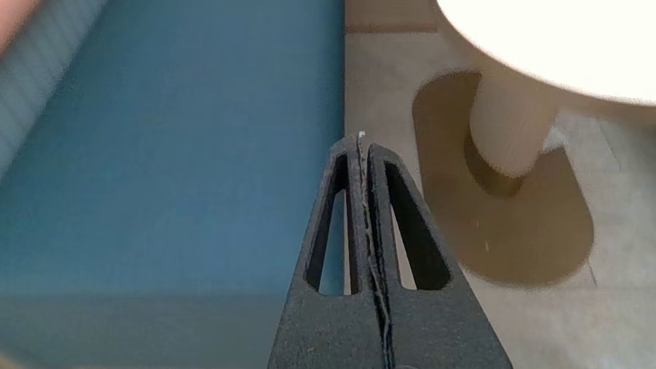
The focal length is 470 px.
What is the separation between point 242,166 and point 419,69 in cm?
93.4

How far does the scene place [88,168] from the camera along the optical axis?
674mm

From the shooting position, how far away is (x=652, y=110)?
345 millimetres

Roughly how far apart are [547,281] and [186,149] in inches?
30.90

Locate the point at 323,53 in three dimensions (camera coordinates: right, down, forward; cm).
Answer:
(-0.9, -23.2, 82.4)

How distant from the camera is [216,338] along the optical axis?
2.216 ft

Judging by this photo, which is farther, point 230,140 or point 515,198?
point 515,198

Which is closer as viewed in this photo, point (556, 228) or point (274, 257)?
point (274, 257)

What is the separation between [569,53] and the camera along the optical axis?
1.232 feet

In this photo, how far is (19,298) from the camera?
0.56 meters

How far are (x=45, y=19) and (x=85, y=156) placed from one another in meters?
0.29

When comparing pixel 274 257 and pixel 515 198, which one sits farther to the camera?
pixel 515 198

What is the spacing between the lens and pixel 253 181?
2.142 feet

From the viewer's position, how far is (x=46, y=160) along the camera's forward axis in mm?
688

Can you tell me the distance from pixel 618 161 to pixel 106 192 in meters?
1.21

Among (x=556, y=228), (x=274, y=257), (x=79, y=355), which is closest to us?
(x=274, y=257)

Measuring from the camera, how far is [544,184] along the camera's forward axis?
1157 millimetres

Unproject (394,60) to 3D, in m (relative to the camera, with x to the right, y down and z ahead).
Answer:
(0.208, -0.391, 1.477)

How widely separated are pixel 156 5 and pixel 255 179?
526mm

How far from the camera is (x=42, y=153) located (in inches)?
27.36

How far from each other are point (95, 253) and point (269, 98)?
0.34m

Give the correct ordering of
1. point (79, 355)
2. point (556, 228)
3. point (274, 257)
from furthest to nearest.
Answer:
point (556, 228), point (79, 355), point (274, 257)

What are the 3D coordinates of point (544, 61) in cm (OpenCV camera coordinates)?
(16.9, -9.6, 37.0)
